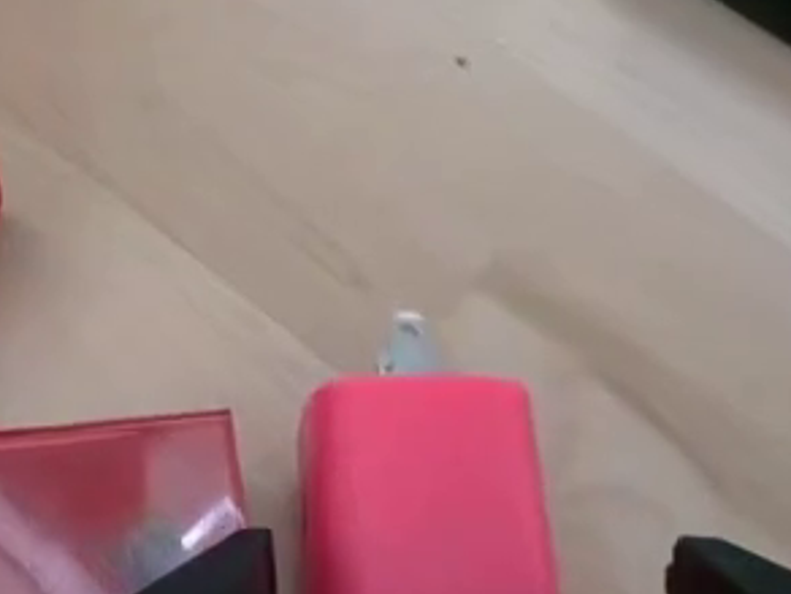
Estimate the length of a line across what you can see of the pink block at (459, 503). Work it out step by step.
Actual span ≈ 3.2 cm
Edges: (303, 510), (546, 500)
Span in pixels = √((546 − 303)² + (510 − 500)²) = 243 px
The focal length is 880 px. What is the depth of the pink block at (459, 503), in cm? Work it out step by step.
Distance = focal length × actual span / span in pixels = 880 × 3.2 / 243 = 11.6 cm
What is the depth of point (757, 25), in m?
0.217
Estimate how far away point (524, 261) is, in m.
0.169
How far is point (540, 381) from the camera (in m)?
0.156
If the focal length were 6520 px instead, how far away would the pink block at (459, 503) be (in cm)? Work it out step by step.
Distance = focal length × actual span / span in pixels = 6520 × 3.2 / 243 = 85.9 cm
